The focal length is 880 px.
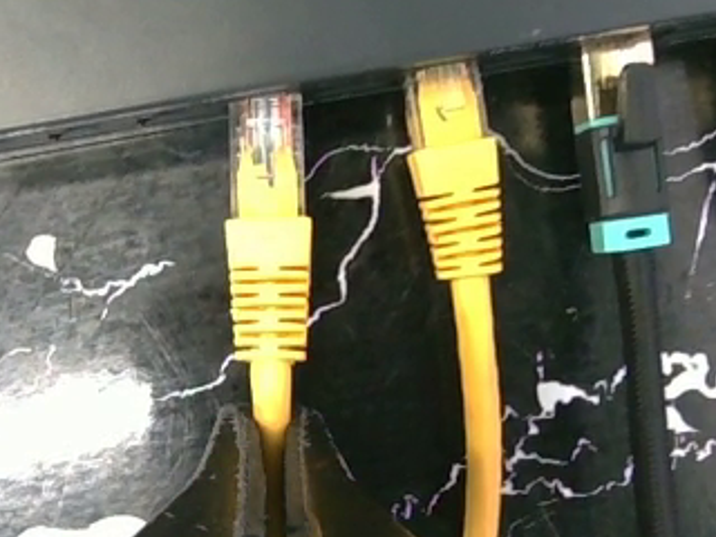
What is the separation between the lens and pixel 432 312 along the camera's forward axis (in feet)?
0.533

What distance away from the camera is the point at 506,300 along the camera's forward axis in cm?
16.4

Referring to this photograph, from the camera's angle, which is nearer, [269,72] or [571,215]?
[269,72]

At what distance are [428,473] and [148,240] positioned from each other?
0.067m

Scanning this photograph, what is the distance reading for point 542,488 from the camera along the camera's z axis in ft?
0.543

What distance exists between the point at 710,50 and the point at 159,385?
4.63 inches

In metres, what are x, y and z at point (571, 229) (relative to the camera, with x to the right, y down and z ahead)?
(0.039, -0.007, 0.165)

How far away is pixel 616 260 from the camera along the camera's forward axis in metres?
0.154

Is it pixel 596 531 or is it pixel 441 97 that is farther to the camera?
pixel 596 531

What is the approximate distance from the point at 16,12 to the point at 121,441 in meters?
0.076

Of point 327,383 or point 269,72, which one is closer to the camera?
point 269,72

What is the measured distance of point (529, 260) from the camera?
0.538 feet

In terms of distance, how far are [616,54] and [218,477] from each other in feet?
0.303

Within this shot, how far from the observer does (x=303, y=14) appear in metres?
0.134

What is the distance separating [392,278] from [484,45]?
4.5 cm

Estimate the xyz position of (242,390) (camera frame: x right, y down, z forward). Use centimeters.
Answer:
(-2.1, 2.2, 15.9)

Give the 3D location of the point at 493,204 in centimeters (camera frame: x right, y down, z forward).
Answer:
(2.2, -1.0, 14.6)

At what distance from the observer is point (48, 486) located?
0.155 m

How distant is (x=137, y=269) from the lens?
6.16 inches

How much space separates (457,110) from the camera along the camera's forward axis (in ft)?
0.473
